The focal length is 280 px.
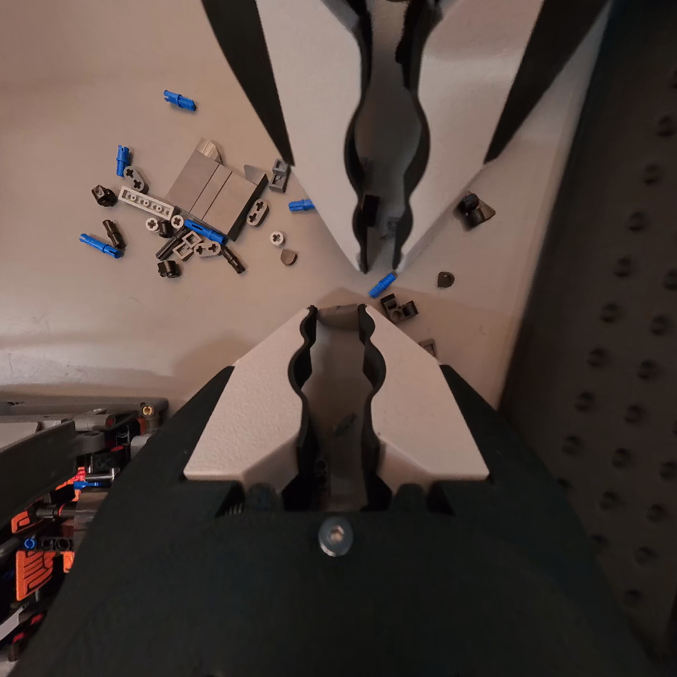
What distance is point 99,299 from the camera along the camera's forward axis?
0.550ft

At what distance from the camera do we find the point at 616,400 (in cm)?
13.5

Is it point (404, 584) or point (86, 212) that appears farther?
point (86, 212)

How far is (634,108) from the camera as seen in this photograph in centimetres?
13.2

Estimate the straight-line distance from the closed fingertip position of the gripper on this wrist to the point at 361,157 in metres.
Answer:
0.09

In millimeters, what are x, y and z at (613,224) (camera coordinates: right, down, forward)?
(129, -54, 134)

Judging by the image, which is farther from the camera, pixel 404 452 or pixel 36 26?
pixel 36 26

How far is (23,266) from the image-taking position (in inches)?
6.65

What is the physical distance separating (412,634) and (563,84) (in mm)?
235

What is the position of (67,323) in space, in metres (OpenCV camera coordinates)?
(-0.161, -0.009, 0.169)

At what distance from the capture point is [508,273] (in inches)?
6.13

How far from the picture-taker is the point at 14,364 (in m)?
0.17

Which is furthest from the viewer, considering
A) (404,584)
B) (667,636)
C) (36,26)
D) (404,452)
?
(36,26)

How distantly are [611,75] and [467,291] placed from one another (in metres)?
0.12

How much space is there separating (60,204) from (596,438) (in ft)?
1.03

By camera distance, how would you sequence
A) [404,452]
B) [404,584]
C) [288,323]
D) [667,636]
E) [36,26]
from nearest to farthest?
[404,584] < [404,452] < [288,323] < [667,636] < [36,26]

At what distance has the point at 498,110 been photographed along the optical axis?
0.263 ft

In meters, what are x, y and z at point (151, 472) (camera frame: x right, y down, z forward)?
(-0.042, 0.030, 0.063)

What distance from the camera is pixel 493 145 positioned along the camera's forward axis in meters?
0.09

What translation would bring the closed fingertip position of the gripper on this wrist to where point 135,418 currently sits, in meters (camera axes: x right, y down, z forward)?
(-0.110, 0.059, 0.002)

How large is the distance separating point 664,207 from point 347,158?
151 mm

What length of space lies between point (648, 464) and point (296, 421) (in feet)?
0.57

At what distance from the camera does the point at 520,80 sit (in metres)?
0.07

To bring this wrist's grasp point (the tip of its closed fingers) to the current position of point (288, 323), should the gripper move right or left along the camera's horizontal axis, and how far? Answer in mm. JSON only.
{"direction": "left", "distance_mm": 21}

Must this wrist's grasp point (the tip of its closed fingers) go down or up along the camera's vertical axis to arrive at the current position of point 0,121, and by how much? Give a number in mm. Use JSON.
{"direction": "up", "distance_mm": 111}
